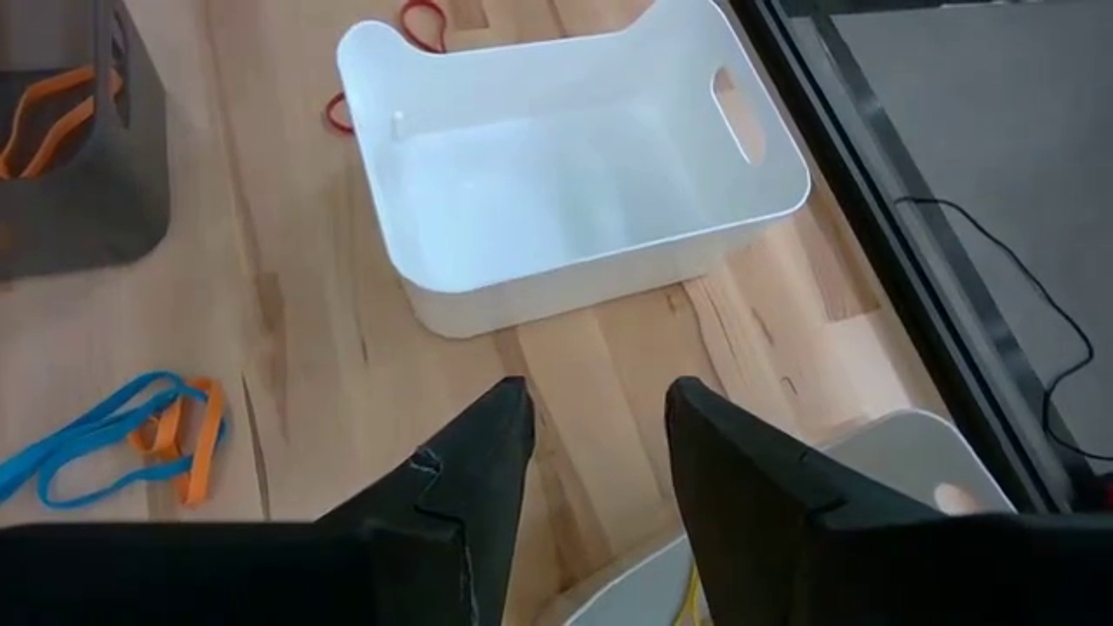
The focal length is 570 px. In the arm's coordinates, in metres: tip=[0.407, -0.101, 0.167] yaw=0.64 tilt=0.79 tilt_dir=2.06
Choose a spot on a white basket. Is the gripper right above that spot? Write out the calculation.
White basket: at (569, 188)
Where the gripper would land: (525, 500)
Error right in the picture: about 0.021 m
Error up in the picture: about 0.171 m
Picture right, in the arm's axes = (cos(yaw), sin(yaw)) = (cos(0.64), sin(0.64)) = (0.802, 0.597)
Picture up, in the arm's axes = (-sin(yaw), cos(yaw)) = (-0.597, 0.802)
Move = error right * picture right + error up * picture up = 0.021 * (0.802, 0.597) + 0.171 * (-0.597, 0.802) = (-0.085, 0.150) m
Target = tip + move = (0.407, -0.101) + (-0.085, 0.150) = (0.322, 0.049) m
Length of the move = sqrt((-0.085)^2 + 0.150^2) = 0.172 m
Lined up (within 0.02 m)? 0.172 >= 0.02, so no
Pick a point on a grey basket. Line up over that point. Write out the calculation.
Grey basket: at (82, 214)
Where the gripper would land: (525, 500)
Error right in the picture: about -0.190 m
Error up in the picture: about 0.103 m
Picture right, in the arm's axes = (cos(yaw), sin(yaw)) = (cos(0.64), sin(0.64)) = (0.802, 0.597)
Picture up, in the arm's axes = (-sin(yaw), cos(yaw)) = (-0.597, 0.802)
Move = error right * picture right + error up * picture up = -0.190 * (0.802, 0.597) + 0.103 * (-0.597, 0.802) = (-0.214, -0.031) m
Target = tip + move = (0.407, -0.101) + (-0.214, -0.031) = (0.193, -0.132) m
Length of the move = sqrt((-0.214)^2 + (-0.031)^2) = 0.216 m
Lined up before moving (within 0.02 m)? 0.216 >= 0.02, so no
